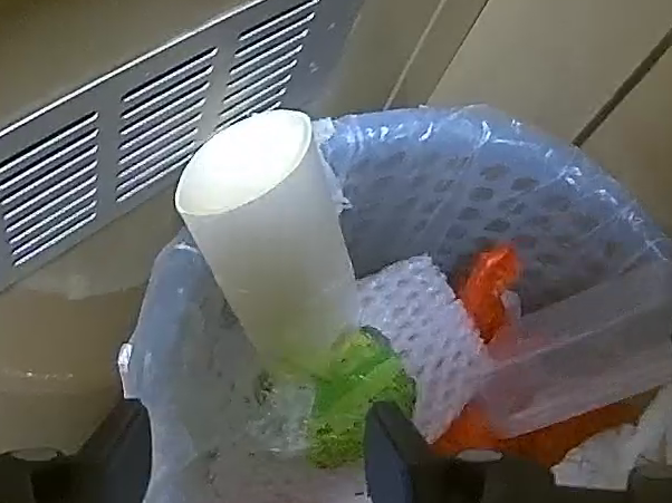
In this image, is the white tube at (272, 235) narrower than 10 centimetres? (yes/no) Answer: Yes.
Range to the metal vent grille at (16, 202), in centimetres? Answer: 23.2 centimetres.
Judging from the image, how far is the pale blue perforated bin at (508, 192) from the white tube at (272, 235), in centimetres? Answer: 13.7 centimetres.
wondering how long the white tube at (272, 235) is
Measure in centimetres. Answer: 9.1 centimetres.
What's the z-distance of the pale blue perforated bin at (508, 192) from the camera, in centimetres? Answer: 35.5 centimetres.
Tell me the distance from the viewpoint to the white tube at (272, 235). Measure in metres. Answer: 0.268 metres.
